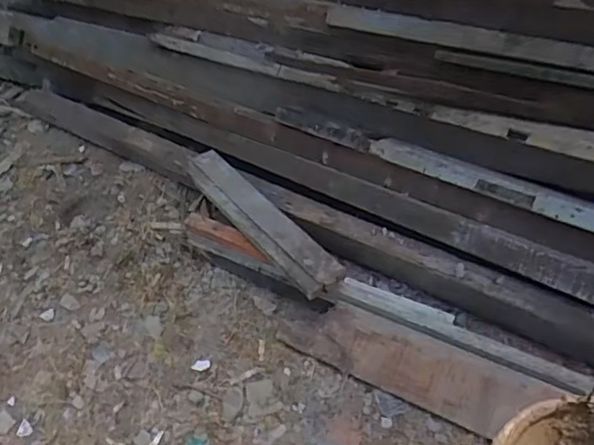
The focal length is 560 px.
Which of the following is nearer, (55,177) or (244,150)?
(244,150)

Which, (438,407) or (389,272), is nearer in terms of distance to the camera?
(438,407)

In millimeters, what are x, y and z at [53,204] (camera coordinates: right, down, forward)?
(-922, -70, 2082)

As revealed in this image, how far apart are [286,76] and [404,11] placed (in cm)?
40.5

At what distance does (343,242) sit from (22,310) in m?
1.05

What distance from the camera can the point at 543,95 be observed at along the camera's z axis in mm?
1422

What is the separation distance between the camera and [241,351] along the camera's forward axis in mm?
1589

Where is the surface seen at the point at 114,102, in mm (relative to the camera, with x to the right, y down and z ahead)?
(-722, -476, 2192)

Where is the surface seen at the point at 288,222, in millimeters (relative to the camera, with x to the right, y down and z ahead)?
(-25, -1, 1631)

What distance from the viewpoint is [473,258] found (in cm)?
149.1

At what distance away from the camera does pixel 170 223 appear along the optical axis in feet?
6.25

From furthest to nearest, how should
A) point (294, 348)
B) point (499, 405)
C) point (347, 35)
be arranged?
point (347, 35)
point (294, 348)
point (499, 405)

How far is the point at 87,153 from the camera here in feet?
7.23

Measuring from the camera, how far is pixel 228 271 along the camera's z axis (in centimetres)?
173.9

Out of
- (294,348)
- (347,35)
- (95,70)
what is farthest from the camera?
(95,70)

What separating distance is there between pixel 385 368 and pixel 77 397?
2.776ft

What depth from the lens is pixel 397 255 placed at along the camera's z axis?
1599mm

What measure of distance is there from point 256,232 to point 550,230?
76.7cm

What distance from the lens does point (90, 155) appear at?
2.18 meters

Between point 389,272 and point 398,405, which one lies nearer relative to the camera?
point 398,405

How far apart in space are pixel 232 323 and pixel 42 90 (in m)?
1.65

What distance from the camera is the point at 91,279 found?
1812mm

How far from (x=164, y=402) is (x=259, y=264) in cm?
46.7
